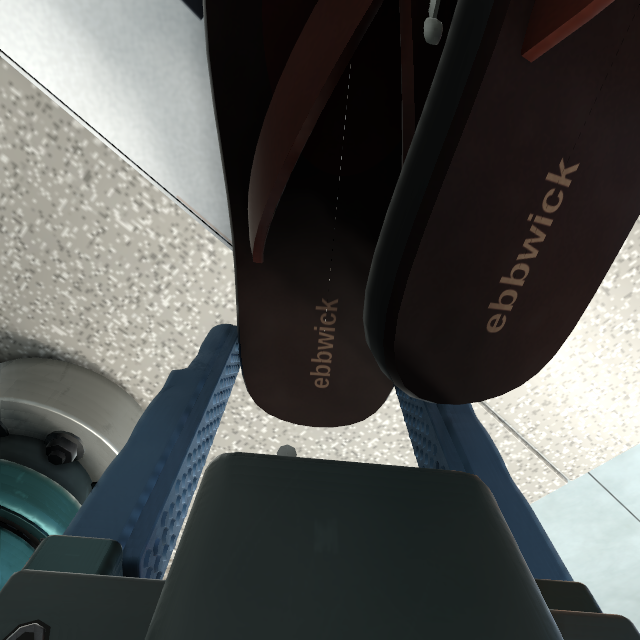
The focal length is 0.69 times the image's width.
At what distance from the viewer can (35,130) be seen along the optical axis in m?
0.246

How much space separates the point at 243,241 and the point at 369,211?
0.039 m

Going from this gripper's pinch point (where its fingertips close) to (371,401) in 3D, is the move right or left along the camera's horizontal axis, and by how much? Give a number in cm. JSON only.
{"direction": "right", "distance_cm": 1.9}

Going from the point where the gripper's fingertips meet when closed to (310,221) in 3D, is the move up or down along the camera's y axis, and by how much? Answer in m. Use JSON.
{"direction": "up", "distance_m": 0.042}

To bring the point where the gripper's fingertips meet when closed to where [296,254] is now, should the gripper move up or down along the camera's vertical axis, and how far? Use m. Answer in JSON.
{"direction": "up", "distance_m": 0.033}

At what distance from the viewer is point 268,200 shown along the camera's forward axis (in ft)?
0.347

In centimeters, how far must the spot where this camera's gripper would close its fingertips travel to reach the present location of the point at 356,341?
2.1

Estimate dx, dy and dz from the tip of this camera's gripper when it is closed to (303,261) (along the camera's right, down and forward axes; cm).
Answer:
(-0.5, -3.1, -3.0)

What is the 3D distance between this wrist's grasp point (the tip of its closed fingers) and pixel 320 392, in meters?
0.015

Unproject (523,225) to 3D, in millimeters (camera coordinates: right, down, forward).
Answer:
(39, -18, 86)

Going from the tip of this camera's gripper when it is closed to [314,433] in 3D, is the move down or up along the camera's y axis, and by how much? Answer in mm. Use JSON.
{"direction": "down", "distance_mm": 76}

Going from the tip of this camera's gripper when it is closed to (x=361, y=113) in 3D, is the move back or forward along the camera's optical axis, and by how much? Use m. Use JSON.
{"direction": "back", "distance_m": 0.050}

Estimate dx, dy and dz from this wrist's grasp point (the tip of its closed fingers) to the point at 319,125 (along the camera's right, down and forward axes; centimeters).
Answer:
(0.0, -6.5, -4.9)

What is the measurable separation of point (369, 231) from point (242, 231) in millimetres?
38

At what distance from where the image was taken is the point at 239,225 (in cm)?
13.3

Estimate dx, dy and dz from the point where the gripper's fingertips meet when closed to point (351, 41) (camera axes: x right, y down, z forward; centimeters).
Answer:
(0.6, -6.7, -8.2)

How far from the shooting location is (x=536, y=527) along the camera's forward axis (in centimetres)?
8.6

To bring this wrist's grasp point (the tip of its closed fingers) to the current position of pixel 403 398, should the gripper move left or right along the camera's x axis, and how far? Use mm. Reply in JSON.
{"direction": "right", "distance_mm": 28}

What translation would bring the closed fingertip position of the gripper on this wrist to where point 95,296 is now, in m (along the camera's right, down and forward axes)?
(-0.148, -0.028, 0.127)

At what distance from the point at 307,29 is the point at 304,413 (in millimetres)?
122
